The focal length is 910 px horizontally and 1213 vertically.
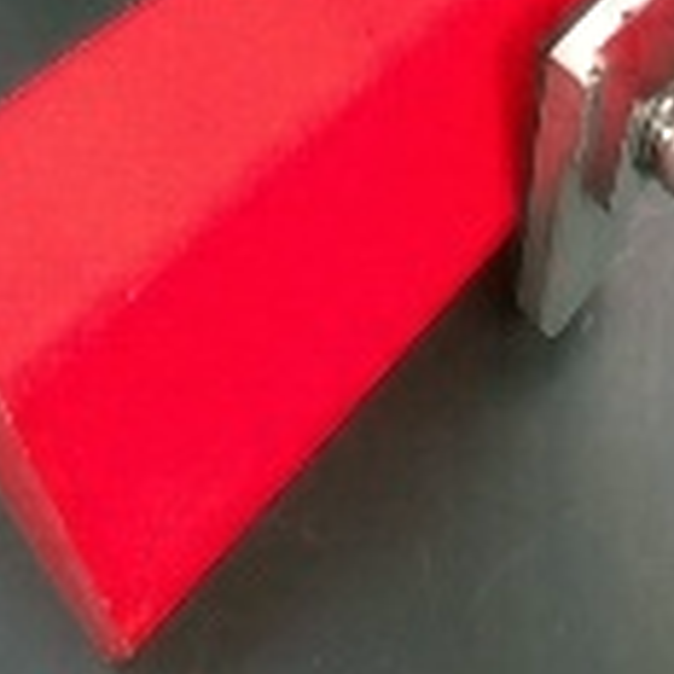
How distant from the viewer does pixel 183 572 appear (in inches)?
4.43

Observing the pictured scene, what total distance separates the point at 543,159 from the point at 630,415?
0.111 ft

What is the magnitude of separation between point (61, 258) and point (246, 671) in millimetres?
47

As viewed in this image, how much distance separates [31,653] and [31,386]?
0.132 ft

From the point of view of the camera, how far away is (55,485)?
3.80 inches

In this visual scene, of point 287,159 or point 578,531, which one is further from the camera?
point 578,531

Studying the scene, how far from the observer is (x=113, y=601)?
10.6 centimetres

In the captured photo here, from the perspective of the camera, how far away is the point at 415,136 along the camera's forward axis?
0.387 ft

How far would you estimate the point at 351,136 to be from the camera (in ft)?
0.360

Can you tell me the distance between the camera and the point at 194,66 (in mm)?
111

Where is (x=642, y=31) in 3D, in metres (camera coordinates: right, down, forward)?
(0.038, -0.029, 0.111)

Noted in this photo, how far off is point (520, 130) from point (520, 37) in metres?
0.011

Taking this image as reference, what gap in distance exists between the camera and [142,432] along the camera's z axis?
4.01 inches

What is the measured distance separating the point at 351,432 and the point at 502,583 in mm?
27

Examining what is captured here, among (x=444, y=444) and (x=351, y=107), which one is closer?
(x=351, y=107)

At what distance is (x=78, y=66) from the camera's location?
11.2 centimetres

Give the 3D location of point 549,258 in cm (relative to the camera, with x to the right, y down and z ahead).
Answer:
(3.1, -0.9, 13.0)

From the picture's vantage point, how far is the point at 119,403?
0.323ft

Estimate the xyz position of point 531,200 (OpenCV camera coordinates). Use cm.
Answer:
(2.8, -1.5, 12.8)

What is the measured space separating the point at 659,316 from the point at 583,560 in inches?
1.43
